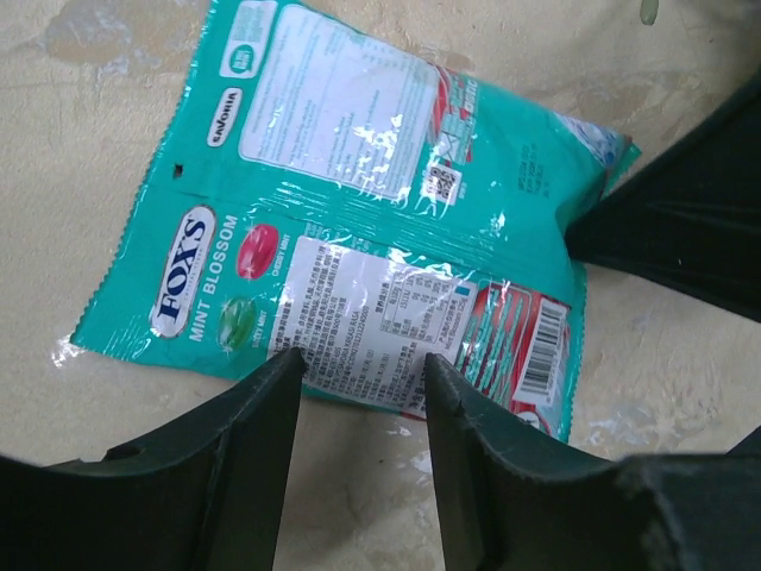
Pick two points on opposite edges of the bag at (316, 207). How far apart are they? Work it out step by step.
Real size ≈ 16.0 cm
Opposite edges: (149, 165), (585, 275)
Apparent size = √((585 - 149)² + (275 - 165)²) = 450 px
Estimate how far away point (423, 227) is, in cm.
14.9
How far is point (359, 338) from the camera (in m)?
0.147
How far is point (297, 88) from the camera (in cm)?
15.0
